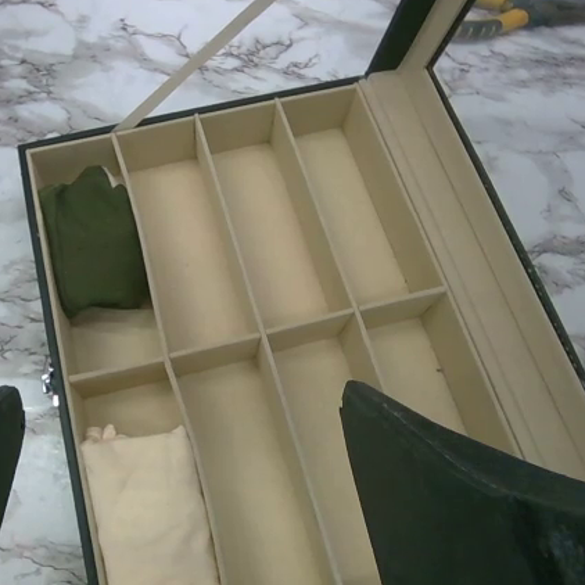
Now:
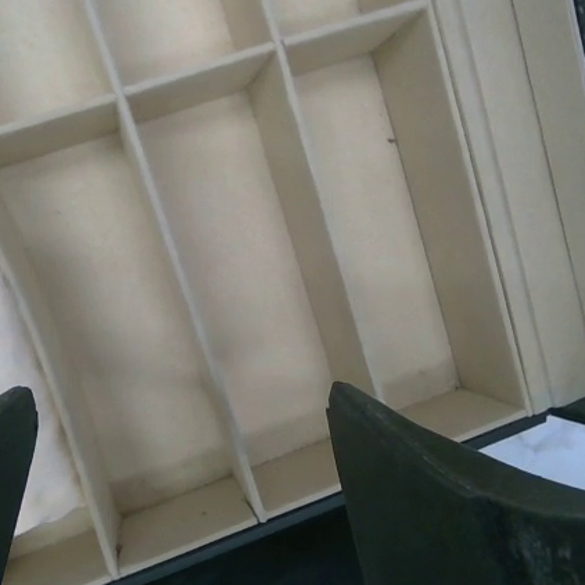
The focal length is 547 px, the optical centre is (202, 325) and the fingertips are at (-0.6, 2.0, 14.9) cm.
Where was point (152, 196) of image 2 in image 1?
[280, 392]
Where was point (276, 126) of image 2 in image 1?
[357, 359]
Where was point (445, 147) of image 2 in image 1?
[472, 372]
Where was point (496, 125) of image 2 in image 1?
[503, 359]
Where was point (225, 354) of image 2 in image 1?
[324, 514]
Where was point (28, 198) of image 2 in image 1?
[196, 395]
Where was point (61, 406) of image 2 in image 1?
[213, 522]
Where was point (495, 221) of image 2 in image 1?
[512, 419]
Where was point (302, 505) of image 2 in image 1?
out of view
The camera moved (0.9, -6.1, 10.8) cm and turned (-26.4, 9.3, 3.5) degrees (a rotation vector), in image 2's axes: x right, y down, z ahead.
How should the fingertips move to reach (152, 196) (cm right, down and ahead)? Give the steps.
In image 1: (280, 392)
Lens distortion: small
Without the rotation = (280, 392) rotated by (26.4, -9.3, -3.5) degrees = (187, 130)
Shift in y = 130 - 196 = -66 px
Pixels from centre = 130 - 325 = -195 px
Depth = (focal length · move down - pixels from centre · move ahead) / shift = (547 · (-6.1) - (-195) · 10.8) / (-66) = (-3336.7 - (-2106)) / (-66) = -1230.7 / (-66) = 18.6 cm
Right of the camera = (x - centre x) · depth / focal length = (152 - 202) · 18.6 / 547 = -1.7 cm
Down from the camera = (y - centre y) · depth / focal length = (196 - 325) · 18.6 / 547 = -4.4 cm
From the fingertips = (right, down, depth) - fingertips = (-1.7, -4.4, 18.6) - (-0.6, 2.0, 14.9) = (-1.1, -6.4, 3.7) cm
Between the fingers? no
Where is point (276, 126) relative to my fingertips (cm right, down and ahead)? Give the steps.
In image 1: (357, 359)
Lens distortion: small
Without the rotation = (357, 359) rotated by (26.4, -9.3, -3.5) degrees = (266, 90)
Shift in y = 90 - 126 = -36 px
Pixels from centre = 90 - 325 = -235 px
Depth = (focal length · move down - pixels from centre · move ahead) / shift = (547 · (-6.1) - (-235) · 10.8) / (-36) = (-3336.7 - (-2538)) / (-36) = -798.7 / (-36) = 22.2 cm
Right of the camera = (x - centre x) · depth / focal length = (276 - 202) · 22.2 / 547 = 3.0 cm
Down from the camera = (y - centre y) · depth / focal length = (126 - 325) · 22.2 / 547 = -8.1 cm
From the fingertips = (right, down, depth) - fingertips = (3.0, -8.1, 22.2) - (-0.6, 2.0, 14.9) = (3.6, -10.1, 7.3) cm
Between the fingers? no
